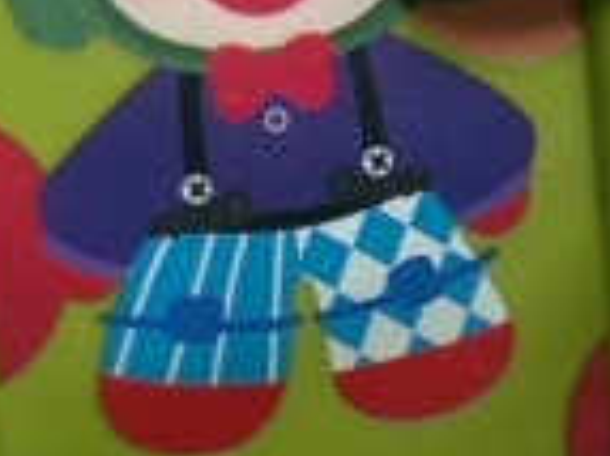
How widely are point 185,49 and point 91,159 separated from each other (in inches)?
0.50

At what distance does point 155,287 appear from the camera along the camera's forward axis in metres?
0.082

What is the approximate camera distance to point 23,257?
0.258ft

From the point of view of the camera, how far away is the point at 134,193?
8.0cm

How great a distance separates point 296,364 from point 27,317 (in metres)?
0.024

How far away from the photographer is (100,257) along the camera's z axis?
8.0cm

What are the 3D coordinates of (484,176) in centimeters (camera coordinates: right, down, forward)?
(1.6, -0.5, 9.2)

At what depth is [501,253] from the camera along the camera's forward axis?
9.0 centimetres

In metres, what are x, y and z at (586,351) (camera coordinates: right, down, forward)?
(0.025, 0.011, 0.092)

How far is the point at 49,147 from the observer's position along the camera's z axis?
0.254ft

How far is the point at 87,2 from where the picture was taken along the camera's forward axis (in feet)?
0.250

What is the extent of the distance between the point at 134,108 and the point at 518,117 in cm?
4.0

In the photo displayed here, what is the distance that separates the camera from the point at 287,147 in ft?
0.269

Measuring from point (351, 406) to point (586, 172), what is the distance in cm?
3.2

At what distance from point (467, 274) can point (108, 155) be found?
0.034m

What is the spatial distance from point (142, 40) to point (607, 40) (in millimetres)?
48

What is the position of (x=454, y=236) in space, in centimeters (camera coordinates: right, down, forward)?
(1.3, 0.1, 8.8)

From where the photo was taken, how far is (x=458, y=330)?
0.089m
